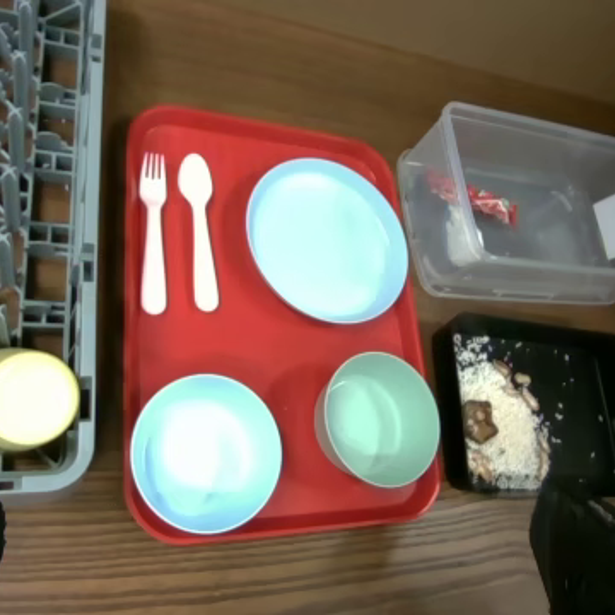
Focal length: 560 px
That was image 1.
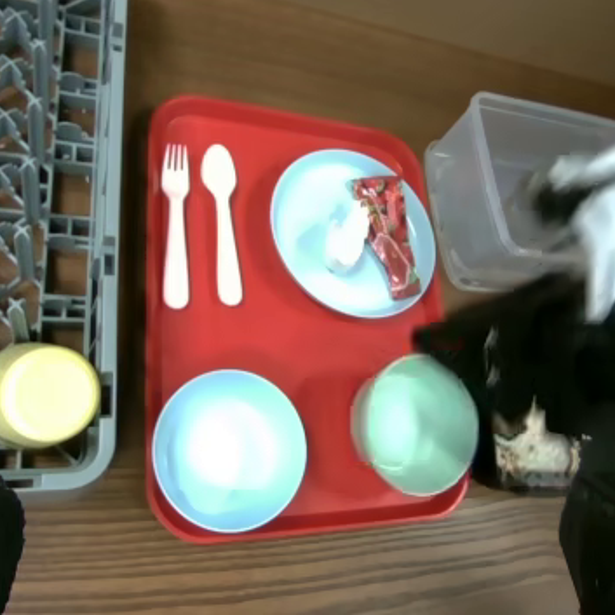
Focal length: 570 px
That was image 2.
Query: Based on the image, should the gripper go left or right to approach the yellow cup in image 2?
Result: Left.
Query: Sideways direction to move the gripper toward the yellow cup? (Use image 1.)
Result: Left.
